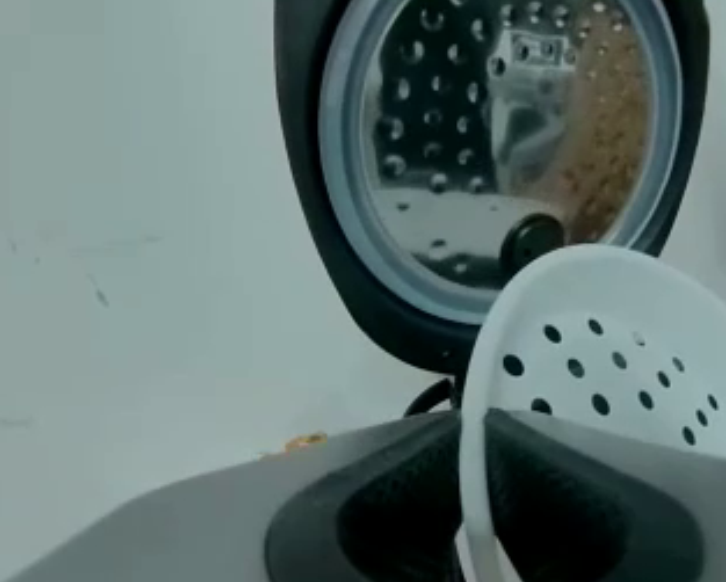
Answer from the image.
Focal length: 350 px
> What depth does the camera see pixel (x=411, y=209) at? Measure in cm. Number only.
17.0
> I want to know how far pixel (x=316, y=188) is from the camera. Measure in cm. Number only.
14.6
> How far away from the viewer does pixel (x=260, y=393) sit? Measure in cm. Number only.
34.2
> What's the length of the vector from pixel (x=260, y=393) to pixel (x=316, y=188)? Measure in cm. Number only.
25.3
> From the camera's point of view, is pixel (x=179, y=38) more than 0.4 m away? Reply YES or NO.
NO
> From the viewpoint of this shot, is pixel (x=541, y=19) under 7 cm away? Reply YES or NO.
NO
